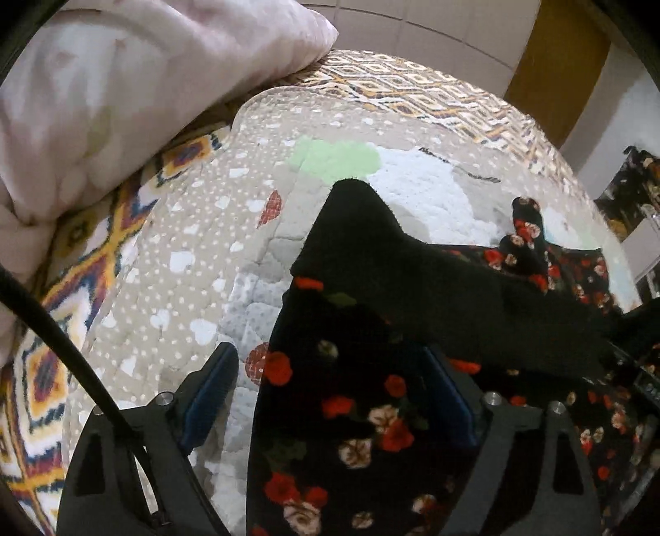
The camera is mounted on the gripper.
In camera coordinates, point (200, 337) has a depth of 0.12 metres.
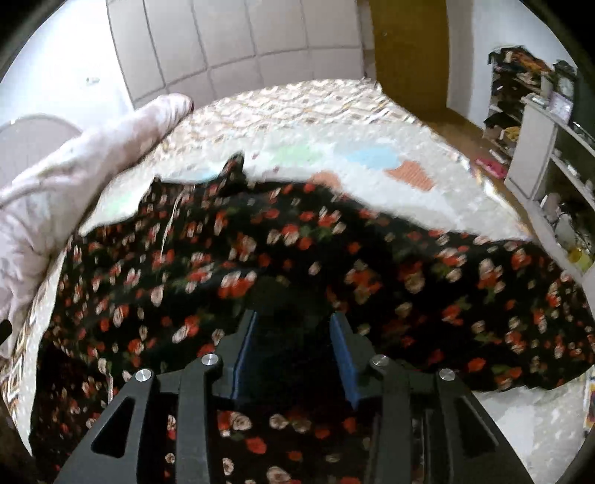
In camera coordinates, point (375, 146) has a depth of 0.37 metres.
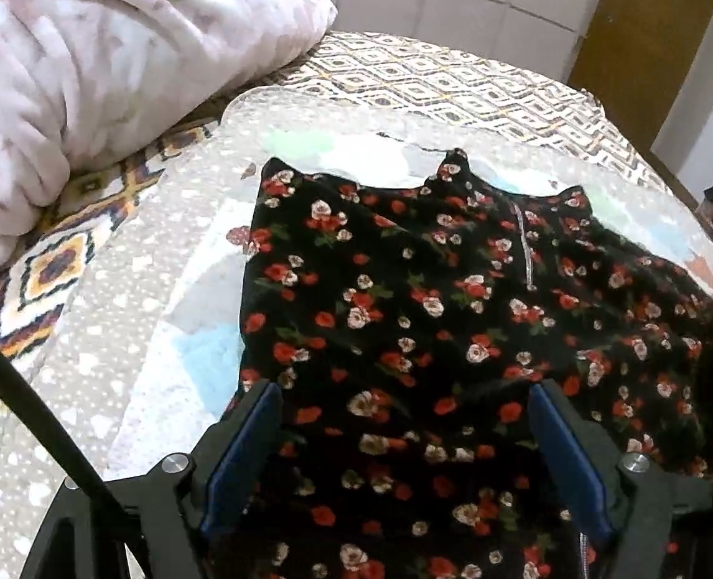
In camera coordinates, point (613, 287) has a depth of 0.31 metres.
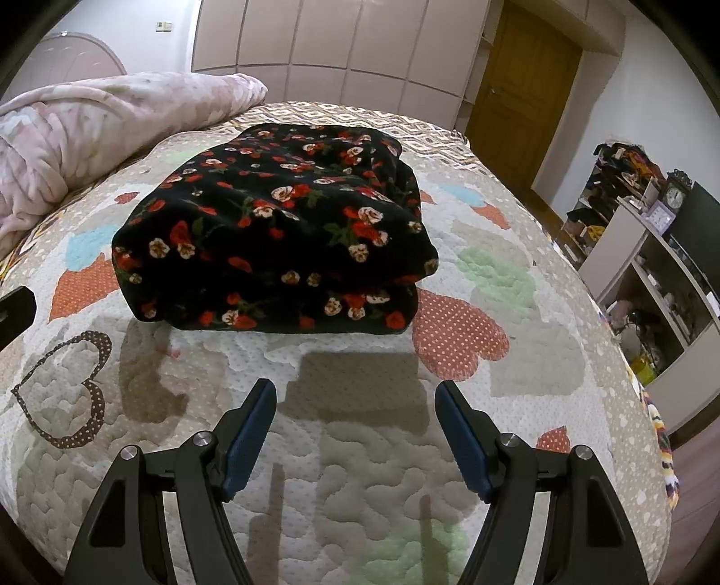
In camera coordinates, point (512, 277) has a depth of 0.29 metres.
